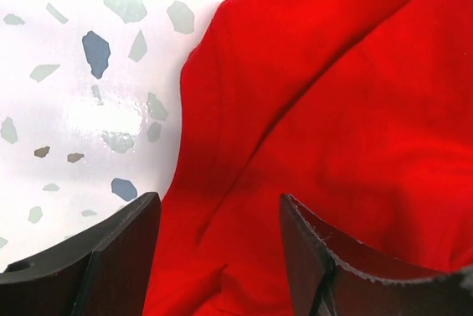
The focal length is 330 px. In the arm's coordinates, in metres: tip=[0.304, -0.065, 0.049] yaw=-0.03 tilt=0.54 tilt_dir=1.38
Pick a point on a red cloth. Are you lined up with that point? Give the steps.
Red cloth: pixel (340, 83)
Where the gripper would land: (215, 177)
Gap right in the image ≈ 0.061 m
Gap up in the image ≈ 0.049 m
Image right, in the arm's axes = (cos(yaw), sin(yaw)) = (cos(-0.03), sin(-0.03)) = (1.000, -0.030)
Image up, in the arm's axes = (-sin(yaw), cos(yaw)) = (0.030, 1.000)
Move = gap right × image right + gap up × image up = 0.061 × (1.000, -0.030) + 0.049 × (0.030, 1.000) = (0.062, 0.047) m
New position = tip + move = (0.304, -0.065) + (0.062, 0.047) = (0.366, -0.018) m
Length of the move = √(0.062² + 0.047²) = 0.078 m
Lined up (within 0.02 m)? 0.078 ≥ 0.02, so no
